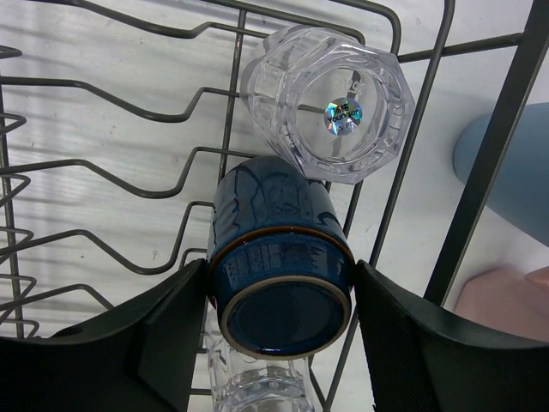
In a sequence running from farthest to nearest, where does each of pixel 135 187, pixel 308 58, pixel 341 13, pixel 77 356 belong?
pixel 135 187 > pixel 341 13 > pixel 308 58 > pixel 77 356

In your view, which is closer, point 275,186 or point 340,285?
point 340,285

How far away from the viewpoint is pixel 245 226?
126 millimetres

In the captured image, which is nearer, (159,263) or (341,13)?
(341,13)

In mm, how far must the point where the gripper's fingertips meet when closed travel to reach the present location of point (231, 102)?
92

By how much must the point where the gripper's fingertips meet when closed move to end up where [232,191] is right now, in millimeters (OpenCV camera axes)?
(-21, -27, 3)

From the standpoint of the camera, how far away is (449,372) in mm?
56

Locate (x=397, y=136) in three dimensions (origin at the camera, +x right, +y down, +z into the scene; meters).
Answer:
(0.040, -0.026, 0.115)

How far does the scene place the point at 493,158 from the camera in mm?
105

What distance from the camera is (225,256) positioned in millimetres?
124

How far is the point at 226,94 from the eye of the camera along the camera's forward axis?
0.611ft

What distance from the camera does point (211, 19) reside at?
0.569 feet

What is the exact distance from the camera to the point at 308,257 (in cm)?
11.7

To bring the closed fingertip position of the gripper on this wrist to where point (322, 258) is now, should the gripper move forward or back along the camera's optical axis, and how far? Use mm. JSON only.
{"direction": "back", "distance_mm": 31}

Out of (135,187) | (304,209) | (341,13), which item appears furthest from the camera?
(135,187)

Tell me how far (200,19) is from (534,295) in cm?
26.3

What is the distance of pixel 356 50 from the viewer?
10.2cm

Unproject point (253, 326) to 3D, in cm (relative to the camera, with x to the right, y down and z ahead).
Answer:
(-1.0, 4.3, 12.6)

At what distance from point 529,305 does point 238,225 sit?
20.6cm

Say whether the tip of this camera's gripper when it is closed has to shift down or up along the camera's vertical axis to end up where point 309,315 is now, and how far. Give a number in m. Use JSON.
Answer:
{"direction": "down", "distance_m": 0.021}

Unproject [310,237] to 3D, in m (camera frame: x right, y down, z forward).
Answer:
(0.011, 0.009, 0.122)

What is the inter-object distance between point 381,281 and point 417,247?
0.512ft

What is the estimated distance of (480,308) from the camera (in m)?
0.246

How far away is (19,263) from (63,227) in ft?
0.129

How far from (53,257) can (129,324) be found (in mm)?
183

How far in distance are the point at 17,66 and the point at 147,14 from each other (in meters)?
0.072

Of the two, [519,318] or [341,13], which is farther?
[519,318]
